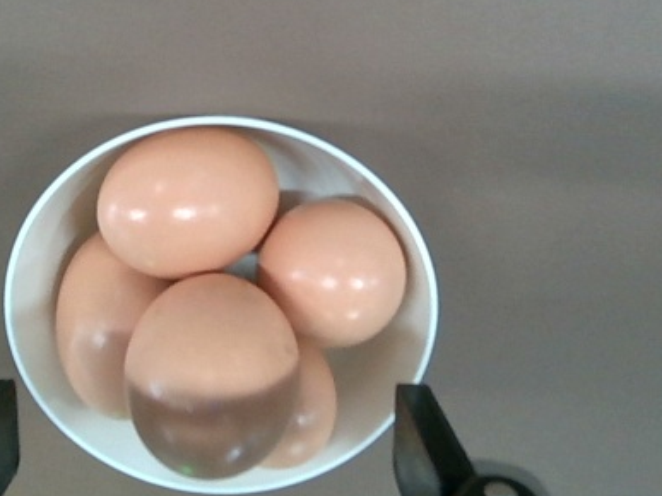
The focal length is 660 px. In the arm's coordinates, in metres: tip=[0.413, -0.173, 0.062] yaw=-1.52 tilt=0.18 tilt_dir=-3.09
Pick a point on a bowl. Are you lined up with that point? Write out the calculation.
Bowl: at (41, 242)
Where the gripper would land: (211, 399)
Offset right in the picture ≈ -0.049 m
Offset up in the picture ≈ 0.029 m
Picture right, in the arm's axes = (cos(yaw), sin(yaw)) = (cos(-1.52), sin(-1.52)) = (0.051, -0.999)
Picture up, in the arm's axes = (-sin(yaw), cos(yaw)) = (0.999, 0.051)
Move = offset right × picture right + offset up × picture up = -0.049 × (0.051, -0.999) + 0.029 × (0.999, 0.051) = (0.026, 0.050) m
New position = tip + move = (0.413, -0.173) + (0.026, 0.050) = (0.439, -0.123) m
Distance to move = √(0.026² + 0.050²) = 0.056 m
Lined up (within 0.02 m)? 0.056 ≥ 0.02, so no
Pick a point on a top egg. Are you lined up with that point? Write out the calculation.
Top egg: at (212, 370)
Where the gripper would land: (211, 399)
Offset right in the picture ≈ 0.001 m
Offset up in the picture ≈ 0.012 m
Picture right, in the arm's axes = (cos(yaw), sin(yaw)) = (cos(-1.52), sin(-1.52)) = (0.051, -0.999)
Picture up, in the arm's axes = (-sin(yaw), cos(yaw)) = (0.999, 0.051)
Move = offset right × picture right + offset up × picture up = 0.001 × (0.051, -0.999) + 0.012 × (0.999, 0.051) = (0.012, 0.000) m
New position = tip + move = (0.413, -0.173) + (0.012, 0.000) = (0.425, -0.173) m
Distance to move = √(0.012² + 0.000²) = 0.012 m
Lined up (within 0.02 m)? 0.012 < 0.02, so yes
